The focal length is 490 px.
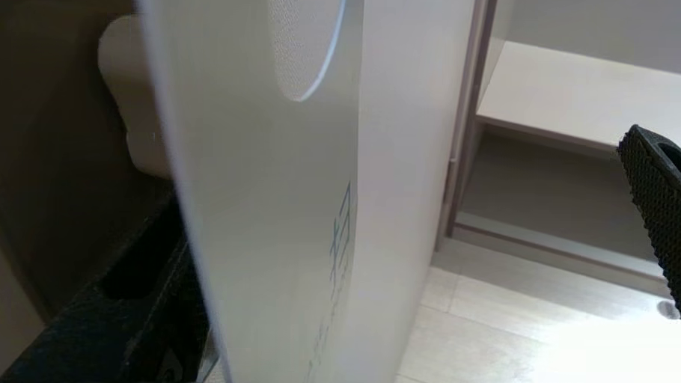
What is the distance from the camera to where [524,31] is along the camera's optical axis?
1409 millimetres

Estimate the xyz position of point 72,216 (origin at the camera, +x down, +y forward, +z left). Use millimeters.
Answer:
(5, 98, 50)

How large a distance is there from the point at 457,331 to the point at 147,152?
44.38 inches

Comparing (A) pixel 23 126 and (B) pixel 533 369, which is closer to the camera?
(A) pixel 23 126

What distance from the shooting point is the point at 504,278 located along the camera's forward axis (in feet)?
4.054

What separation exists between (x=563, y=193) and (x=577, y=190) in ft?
0.170

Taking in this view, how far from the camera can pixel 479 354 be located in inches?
42.89

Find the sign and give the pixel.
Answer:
(267, 192)

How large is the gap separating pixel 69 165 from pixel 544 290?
1.279 m

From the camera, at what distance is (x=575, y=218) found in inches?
52.33

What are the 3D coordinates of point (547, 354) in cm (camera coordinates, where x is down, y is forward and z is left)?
(37.3, 108.9, -47.5)

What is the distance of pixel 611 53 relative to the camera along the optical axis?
1.342m

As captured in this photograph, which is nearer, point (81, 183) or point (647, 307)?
point (81, 183)

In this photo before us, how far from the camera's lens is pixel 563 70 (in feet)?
4.247

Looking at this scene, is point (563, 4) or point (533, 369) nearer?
point (533, 369)

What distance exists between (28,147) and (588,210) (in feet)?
4.879

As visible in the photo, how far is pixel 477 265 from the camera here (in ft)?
4.160

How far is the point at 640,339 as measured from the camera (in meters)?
1.112
